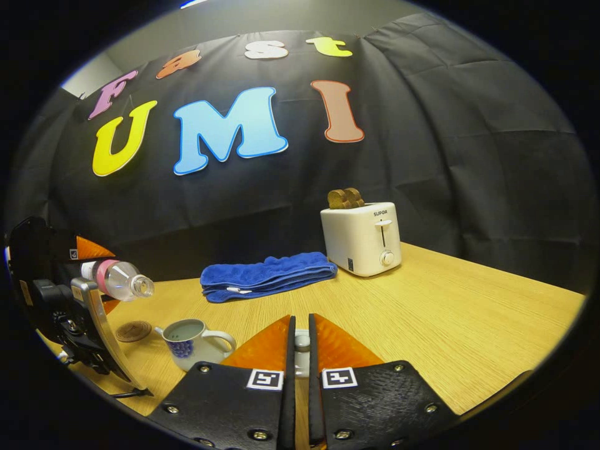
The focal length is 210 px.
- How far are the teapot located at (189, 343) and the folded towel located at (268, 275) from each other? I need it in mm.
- Around 314 millimeters, point to point.
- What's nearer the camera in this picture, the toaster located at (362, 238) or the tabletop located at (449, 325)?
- the tabletop
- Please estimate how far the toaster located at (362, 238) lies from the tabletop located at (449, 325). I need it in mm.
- 263 millimeters or so.
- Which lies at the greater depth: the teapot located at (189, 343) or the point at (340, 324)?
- The point at (340, 324), it's more distant.
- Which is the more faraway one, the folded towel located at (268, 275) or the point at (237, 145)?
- The more distant is the point at (237, 145).
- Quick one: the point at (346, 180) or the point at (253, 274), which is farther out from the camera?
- The point at (346, 180) is further.
